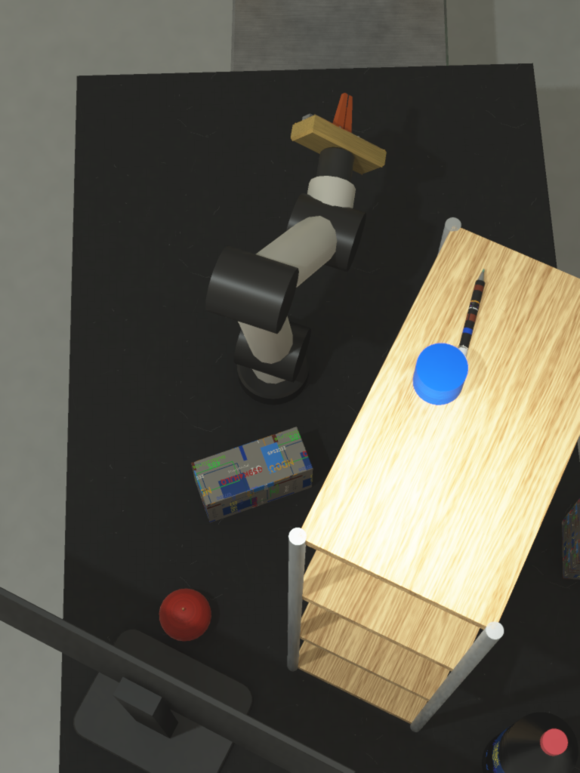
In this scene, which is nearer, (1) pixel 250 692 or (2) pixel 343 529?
(2) pixel 343 529

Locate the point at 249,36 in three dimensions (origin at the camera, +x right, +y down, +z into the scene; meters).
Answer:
(-0.082, -0.711, 2.689)

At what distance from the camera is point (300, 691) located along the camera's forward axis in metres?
1.902

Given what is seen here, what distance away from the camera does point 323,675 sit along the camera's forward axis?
189.3 cm

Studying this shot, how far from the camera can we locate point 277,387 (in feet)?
6.655

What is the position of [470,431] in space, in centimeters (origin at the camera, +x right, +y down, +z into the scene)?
(16.9, 4.2, 124.1)

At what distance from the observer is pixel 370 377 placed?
2.073 metres

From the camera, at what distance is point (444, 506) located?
1.215m

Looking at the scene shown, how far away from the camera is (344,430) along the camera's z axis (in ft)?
6.697

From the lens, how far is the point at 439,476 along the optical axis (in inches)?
48.23

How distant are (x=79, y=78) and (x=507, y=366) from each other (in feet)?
4.121

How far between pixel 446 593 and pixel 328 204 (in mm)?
764

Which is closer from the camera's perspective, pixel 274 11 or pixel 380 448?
pixel 380 448

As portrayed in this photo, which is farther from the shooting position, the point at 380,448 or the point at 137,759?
the point at 137,759

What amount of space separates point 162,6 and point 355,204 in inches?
52.25

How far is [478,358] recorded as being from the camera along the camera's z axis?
126.7cm

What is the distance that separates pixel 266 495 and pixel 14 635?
0.988 metres
